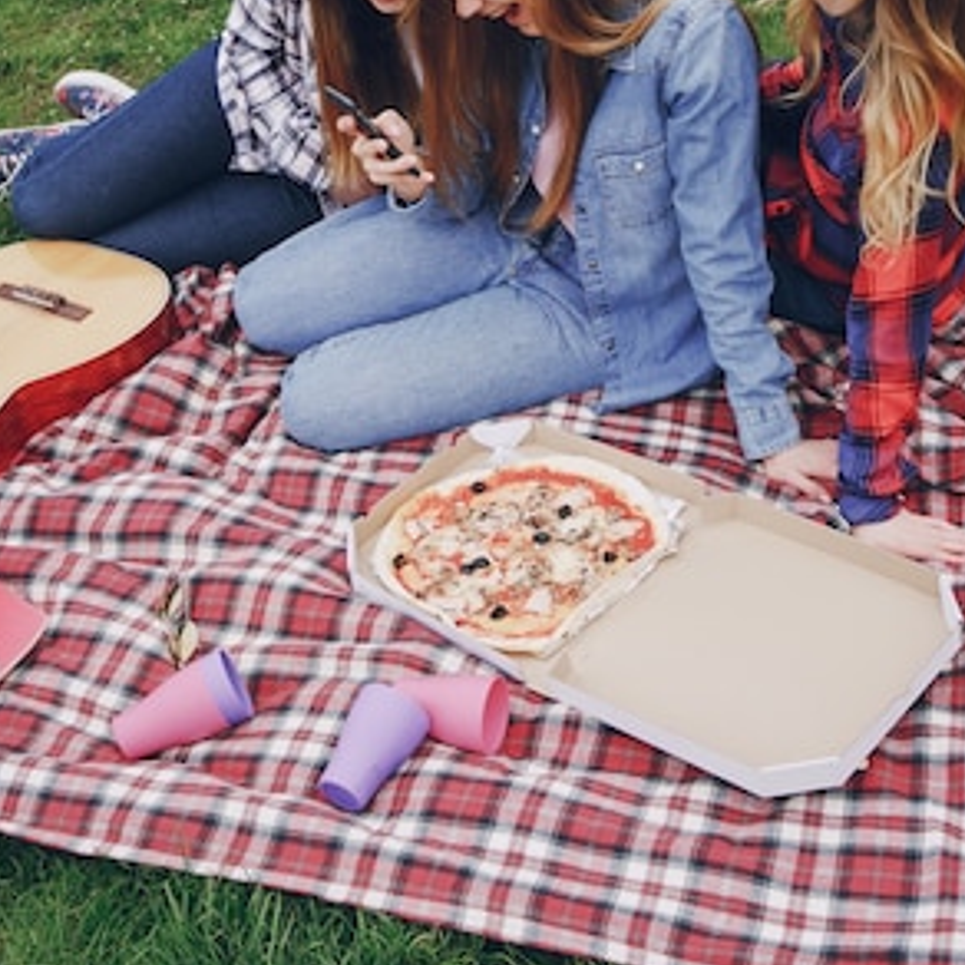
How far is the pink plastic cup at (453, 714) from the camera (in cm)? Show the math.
Edges: (397, 686), (507, 687)
Actual span: about 22.9 cm
Span in pixels = sqrt((507 - 397)^2 + (687 - 686)^2) = 110 px
Focal length: about 1510 px
Distance from the camera = focal length * actual span / span in pixels = 1510 * 22.9 / 110 = 314.4 cm
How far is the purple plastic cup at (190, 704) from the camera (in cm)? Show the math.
Edges: (114, 744), (243, 679)
Actual span: about 31.0 cm
Span in pixels = sqrt((243 - 114)^2 + (744 - 679)^2) = 144 px
Distance from the camera = focal length * actual span / span in pixels = 1510 * 31.0 / 144 = 325.1 cm
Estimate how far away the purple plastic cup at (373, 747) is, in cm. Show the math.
Edges: (408, 693), (327, 802)
Actual span: about 27.5 cm
Span in pixels = sqrt((408 - 327)^2 + (802 - 693)^2) = 136 px
Distance from the camera = focal length * actual span / span in pixels = 1510 * 27.5 / 136 = 305.3 cm
